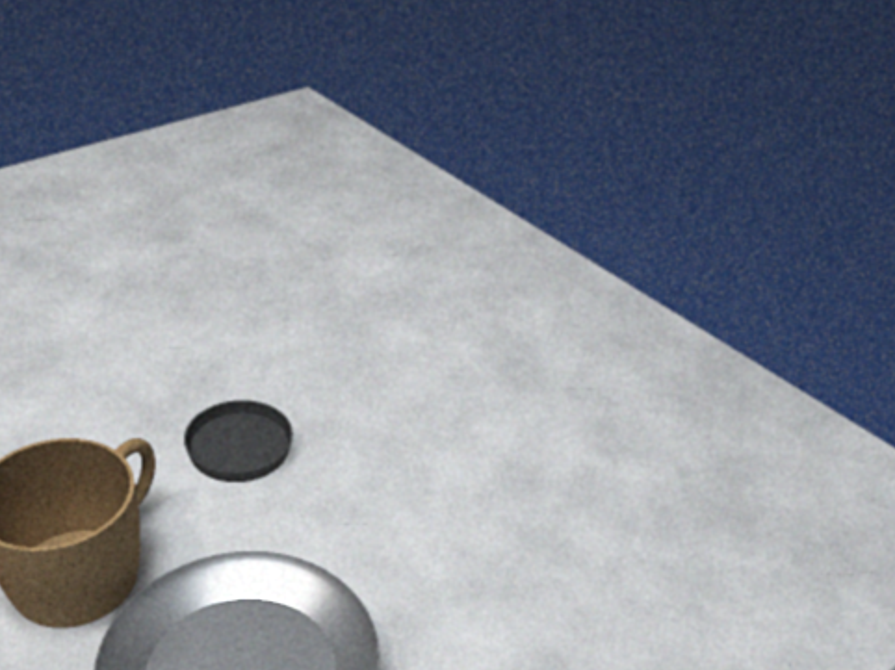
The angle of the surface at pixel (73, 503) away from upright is 7°.
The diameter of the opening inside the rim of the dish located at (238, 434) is 3.1 in.
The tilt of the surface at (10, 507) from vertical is 4°.
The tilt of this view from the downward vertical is 53°.
